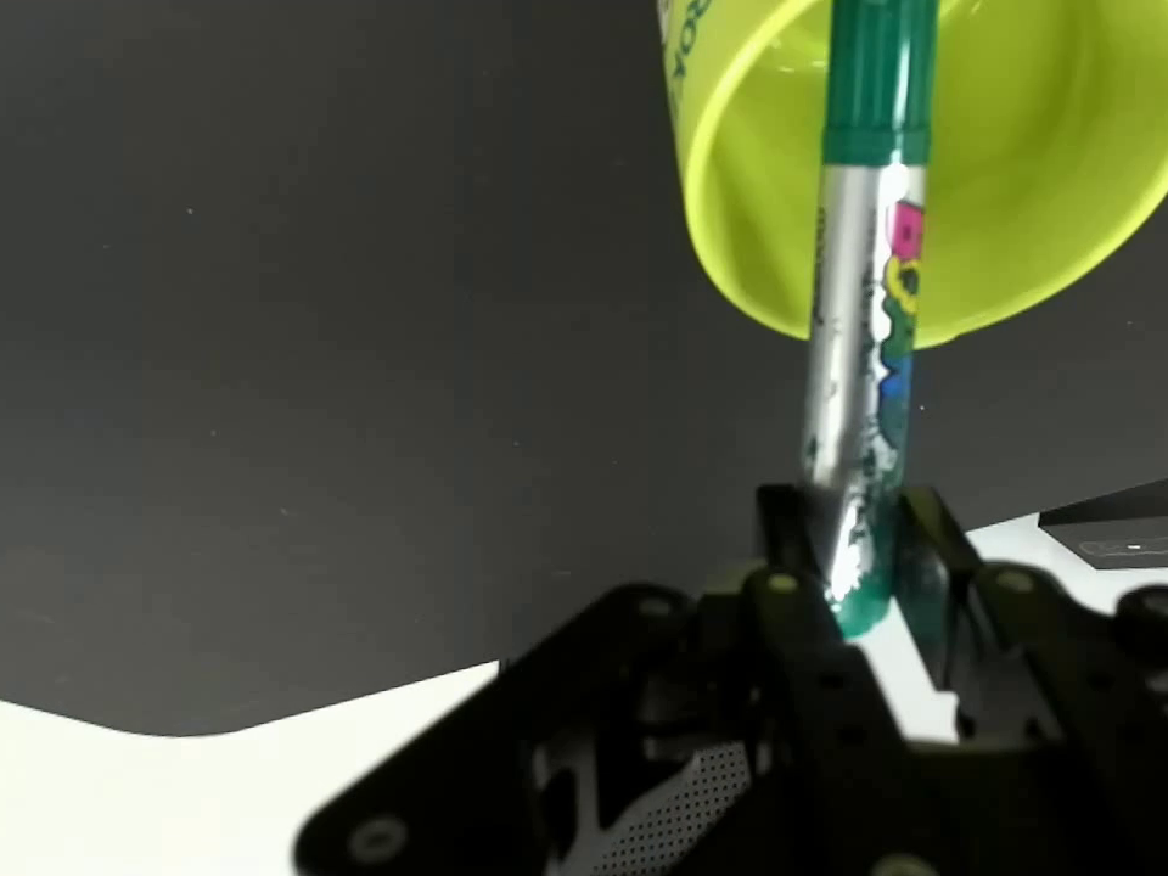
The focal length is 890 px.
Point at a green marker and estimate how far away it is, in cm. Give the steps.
Pixel: (852, 533)
Opposite edges: (812, 313), (914, 320)
Apparent span = √((914 − 812)² + (320 − 313)²) = 102 px
Real span ≈ 1.7 cm
Distance from the camera = focal length × real span ÷ apparent span = 890 × 1.7 ÷ 102 = 14.8 cm
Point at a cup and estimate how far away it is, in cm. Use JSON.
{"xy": [1073, 77], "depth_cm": 17.3}
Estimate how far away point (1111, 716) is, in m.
0.09
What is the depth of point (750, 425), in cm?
37.3
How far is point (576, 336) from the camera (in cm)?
31.8
